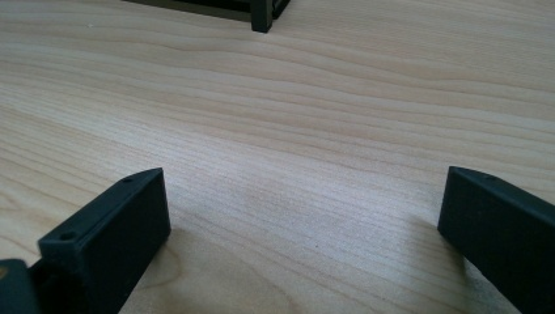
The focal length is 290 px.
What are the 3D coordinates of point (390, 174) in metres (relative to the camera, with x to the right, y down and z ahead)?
(0.029, 0.005, 0.073)

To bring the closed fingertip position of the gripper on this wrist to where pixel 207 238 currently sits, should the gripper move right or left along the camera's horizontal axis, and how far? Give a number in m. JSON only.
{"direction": "left", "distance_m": 0.024}

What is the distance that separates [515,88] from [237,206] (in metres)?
0.10

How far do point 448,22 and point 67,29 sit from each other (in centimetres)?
15.5

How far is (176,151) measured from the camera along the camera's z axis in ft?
0.26

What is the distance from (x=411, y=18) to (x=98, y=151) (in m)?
0.13

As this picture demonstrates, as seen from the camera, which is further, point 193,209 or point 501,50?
point 501,50

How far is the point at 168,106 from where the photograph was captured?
8.8 centimetres

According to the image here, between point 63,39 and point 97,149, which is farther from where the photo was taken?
point 63,39

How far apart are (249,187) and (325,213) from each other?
20 mm

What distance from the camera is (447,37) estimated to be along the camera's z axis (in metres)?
0.11

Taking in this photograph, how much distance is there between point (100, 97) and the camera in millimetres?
91

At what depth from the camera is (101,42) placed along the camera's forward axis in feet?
0.36

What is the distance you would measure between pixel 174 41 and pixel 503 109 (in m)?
0.12

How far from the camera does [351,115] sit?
8.5cm

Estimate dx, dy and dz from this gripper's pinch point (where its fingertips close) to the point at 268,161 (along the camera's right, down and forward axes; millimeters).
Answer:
(-11, -5, -37)

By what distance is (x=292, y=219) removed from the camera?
0.07 m

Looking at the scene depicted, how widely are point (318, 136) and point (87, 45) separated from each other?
96 mm

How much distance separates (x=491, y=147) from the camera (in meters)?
0.08

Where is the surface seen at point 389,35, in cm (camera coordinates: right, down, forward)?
(4.4, -4.7, 11.0)

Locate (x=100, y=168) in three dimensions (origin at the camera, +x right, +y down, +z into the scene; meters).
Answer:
(-0.047, 0.003, 0.075)

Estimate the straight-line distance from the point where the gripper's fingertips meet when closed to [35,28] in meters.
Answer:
0.12

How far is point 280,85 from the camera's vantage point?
0.09 metres

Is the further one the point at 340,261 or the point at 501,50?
the point at 501,50
